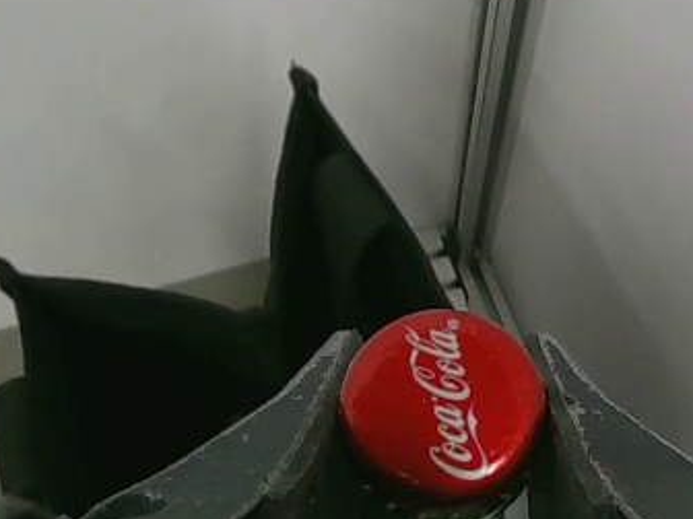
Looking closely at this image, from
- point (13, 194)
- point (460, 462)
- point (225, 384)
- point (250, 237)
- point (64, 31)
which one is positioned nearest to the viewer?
point (460, 462)

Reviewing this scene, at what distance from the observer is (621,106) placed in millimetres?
376

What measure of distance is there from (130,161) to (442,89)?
193mm

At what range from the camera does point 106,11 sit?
15.65 inches

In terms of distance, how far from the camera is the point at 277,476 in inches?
3.29

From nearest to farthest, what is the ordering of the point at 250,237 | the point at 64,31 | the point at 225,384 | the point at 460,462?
the point at 460,462, the point at 225,384, the point at 64,31, the point at 250,237

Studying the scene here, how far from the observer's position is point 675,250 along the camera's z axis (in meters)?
0.361

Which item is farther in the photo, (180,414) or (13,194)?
(13,194)

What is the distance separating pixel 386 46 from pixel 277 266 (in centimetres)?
18.6

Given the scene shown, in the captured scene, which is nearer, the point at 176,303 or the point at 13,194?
the point at 176,303

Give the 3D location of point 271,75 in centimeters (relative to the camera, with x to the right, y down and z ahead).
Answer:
(-4.1, -10.3, 46.1)

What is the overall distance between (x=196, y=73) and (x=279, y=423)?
0.371 meters

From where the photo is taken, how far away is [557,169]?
47.2 centimetres

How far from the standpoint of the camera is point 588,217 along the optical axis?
1.470ft

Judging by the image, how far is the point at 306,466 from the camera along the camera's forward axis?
0.284 ft

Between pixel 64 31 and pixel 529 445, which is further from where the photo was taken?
pixel 64 31

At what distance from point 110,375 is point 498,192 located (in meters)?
0.327

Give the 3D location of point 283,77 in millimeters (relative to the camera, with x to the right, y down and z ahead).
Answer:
(-34, -103, 464)

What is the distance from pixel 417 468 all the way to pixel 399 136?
0.466 m

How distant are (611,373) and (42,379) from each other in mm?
315

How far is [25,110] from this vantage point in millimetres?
439

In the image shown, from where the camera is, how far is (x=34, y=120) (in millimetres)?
445

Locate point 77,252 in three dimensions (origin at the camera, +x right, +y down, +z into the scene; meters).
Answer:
(-0.172, -0.005, 0.555)
